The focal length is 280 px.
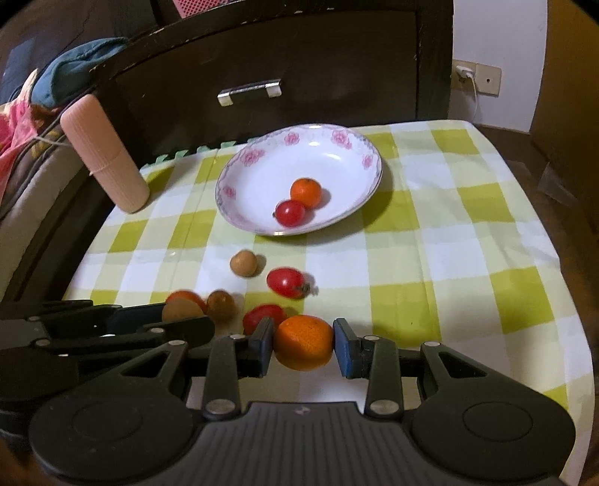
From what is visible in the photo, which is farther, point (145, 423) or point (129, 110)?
point (129, 110)

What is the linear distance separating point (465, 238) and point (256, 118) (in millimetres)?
322

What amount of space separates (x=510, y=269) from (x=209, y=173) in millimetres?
386

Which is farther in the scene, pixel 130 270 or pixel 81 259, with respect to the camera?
pixel 81 259

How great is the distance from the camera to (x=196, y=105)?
35.4 cm

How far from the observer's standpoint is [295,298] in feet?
0.788

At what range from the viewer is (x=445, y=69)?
0.859 ft

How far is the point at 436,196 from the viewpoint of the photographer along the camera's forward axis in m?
0.268

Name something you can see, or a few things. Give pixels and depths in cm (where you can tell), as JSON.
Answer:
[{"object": "plum tomato", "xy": [286, 282], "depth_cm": 22.7}, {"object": "small tomato", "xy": [290, 213], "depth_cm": 25.9}, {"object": "longan", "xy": [243, 264], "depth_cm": 24.9}, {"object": "big tomato", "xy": [185, 295]}, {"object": "metal handle", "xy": [249, 92], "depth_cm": 31.9}, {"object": "orange mandarin", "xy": [304, 341], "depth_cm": 12.5}]

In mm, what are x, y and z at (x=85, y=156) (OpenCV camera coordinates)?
(-275, -132, 257)

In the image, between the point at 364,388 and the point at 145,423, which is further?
the point at 364,388

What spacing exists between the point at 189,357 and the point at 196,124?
0.407 meters

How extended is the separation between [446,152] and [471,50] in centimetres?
53.3

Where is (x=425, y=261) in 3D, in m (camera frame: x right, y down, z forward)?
(0.110, 0.001, 0.232)

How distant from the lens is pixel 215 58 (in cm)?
29.2

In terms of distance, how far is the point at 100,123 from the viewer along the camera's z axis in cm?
24.7

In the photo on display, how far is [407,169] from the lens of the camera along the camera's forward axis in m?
0.297

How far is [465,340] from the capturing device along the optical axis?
18.6 cm
